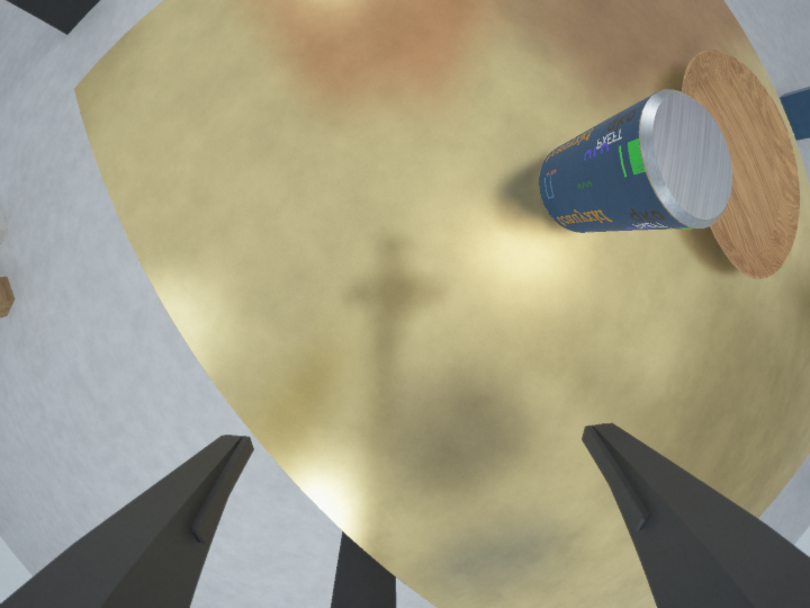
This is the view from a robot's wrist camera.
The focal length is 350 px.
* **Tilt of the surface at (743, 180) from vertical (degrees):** 90 degrees
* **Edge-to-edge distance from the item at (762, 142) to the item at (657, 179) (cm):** 7.5 cm
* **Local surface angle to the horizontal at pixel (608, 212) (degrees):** 90 degrees
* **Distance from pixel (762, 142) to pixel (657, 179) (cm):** 33.8 cm
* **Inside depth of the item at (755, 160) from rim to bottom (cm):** 1.8 cm
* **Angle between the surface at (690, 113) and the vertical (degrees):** 90 degrees
